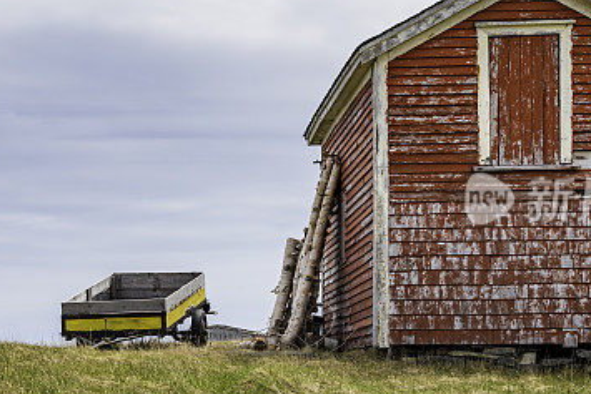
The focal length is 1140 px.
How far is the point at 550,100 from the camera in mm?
19578

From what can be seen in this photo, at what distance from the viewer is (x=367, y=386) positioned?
51.4 ft

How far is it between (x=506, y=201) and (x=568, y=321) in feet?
7.29

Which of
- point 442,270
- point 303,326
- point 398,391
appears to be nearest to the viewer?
point 398,391

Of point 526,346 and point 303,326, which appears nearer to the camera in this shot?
point 526,346

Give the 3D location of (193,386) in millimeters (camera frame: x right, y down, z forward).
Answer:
(-1317, 2465, 14724)

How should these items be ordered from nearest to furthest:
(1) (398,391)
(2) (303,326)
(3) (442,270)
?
1. (1) (398,391)
2. (3) (442,270)
3. (2) (303,326)

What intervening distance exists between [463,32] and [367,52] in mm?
1669

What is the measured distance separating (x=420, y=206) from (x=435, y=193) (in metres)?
0.33

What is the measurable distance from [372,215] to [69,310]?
23.5 feet

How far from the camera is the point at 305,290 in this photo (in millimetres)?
23763

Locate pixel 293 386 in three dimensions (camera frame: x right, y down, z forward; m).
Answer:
(-0.03, 2.48, 14.97)

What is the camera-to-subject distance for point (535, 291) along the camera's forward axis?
19.4m

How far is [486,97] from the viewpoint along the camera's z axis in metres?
19.6

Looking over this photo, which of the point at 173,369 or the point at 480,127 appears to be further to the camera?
the point at 480,127

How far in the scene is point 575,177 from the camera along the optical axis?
64.2 ft

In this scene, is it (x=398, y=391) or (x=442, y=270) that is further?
(x=442, y=270)

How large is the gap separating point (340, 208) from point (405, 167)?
15.5ft

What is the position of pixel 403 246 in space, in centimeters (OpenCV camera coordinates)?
(180, 84, 1943)

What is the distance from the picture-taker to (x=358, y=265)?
21419 millimetres

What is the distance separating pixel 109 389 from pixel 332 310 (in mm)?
11539

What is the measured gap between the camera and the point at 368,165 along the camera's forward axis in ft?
66.7

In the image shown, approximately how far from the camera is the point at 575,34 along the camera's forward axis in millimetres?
19787
